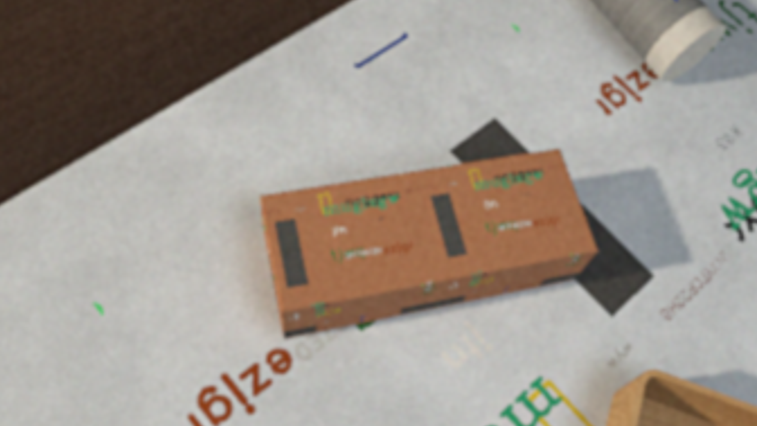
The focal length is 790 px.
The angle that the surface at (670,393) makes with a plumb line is 2°.
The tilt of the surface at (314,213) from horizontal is 0°.
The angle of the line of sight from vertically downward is 27°.
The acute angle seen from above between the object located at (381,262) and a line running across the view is 13°.
